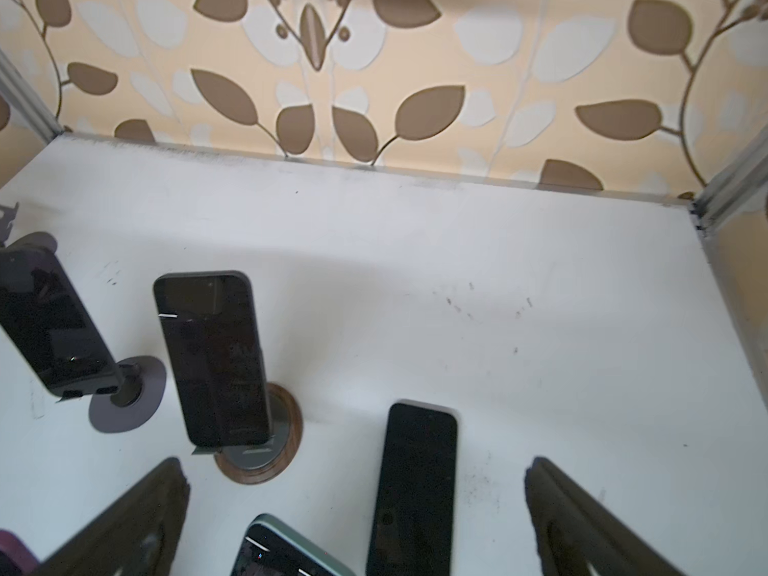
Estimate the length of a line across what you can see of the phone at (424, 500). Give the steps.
Real size ~ 6.9 cm
Edges: (377, 497), (453, 502)
Size in the image = sqrt((453 - 377)**2 + (502 - 497)**2) = 76 px
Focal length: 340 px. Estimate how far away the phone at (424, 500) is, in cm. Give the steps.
Depth = focal length * real size / size in the image = 340 * 6.9 / 76 = 30.9 cm
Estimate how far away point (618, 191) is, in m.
0.539
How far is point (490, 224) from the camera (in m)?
0.497
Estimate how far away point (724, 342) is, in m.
0.386
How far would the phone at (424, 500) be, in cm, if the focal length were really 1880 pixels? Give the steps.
Depth = focal length * real size / size in the image = 1880 * 6.9 / 76 = 170.7 cm
